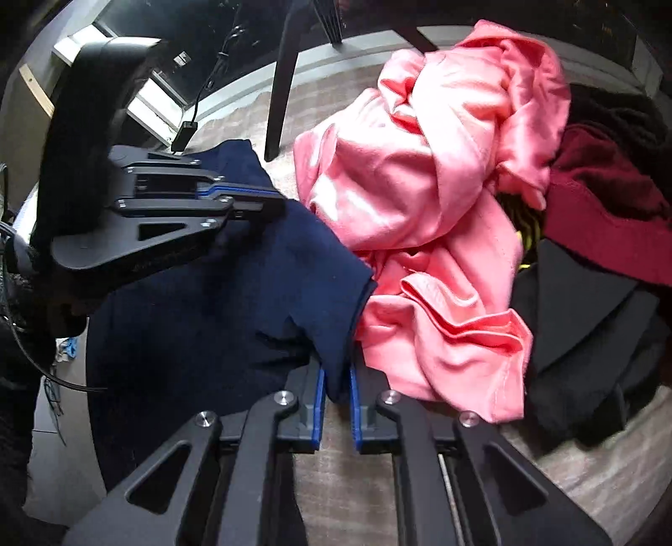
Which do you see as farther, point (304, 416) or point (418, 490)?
point (304, 416)

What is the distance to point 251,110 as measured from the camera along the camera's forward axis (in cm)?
29.2

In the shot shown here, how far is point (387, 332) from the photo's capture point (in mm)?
119

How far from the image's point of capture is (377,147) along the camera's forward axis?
0.346ft

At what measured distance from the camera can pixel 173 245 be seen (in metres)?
0.106

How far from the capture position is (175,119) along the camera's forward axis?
334mm

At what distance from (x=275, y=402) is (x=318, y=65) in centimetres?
39.1

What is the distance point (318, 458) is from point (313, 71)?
1.399 ft

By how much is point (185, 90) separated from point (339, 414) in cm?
50.1

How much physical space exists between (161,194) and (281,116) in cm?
15.2

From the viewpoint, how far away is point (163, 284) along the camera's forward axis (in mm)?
176

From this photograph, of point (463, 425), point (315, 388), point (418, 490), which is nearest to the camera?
point (418, 490)

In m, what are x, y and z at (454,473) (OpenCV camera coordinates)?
(0.033, 0.056, 0.054)

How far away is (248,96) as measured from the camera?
30.5 cm

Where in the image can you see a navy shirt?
(218,319)

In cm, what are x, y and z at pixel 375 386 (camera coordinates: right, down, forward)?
(1.3, 3.7, 8.3)

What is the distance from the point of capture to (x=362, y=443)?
0.062m

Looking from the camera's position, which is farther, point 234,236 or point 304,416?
point 234,236
